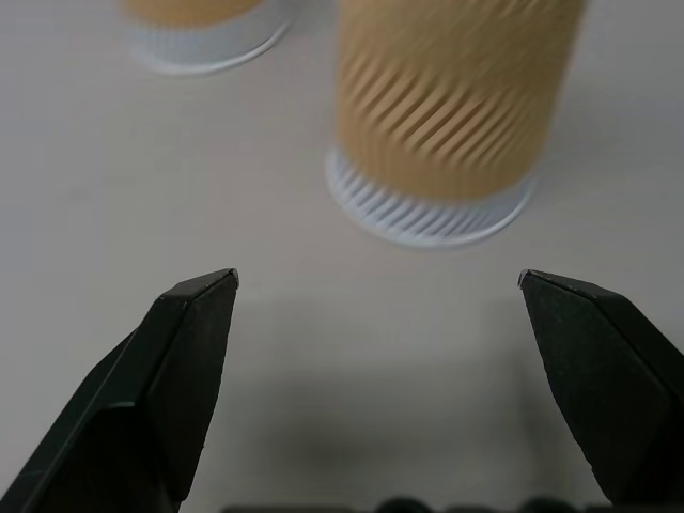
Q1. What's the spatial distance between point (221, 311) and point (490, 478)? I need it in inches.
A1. 2.6 inches

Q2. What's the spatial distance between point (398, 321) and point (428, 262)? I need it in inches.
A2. 0.8 inches

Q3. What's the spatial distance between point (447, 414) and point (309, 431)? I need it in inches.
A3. 1.3 inches

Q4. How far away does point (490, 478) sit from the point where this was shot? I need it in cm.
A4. 8.8 centimeters

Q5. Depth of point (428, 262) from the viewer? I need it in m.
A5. 0.124 meters

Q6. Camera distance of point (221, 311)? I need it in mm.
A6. 88 millimeters

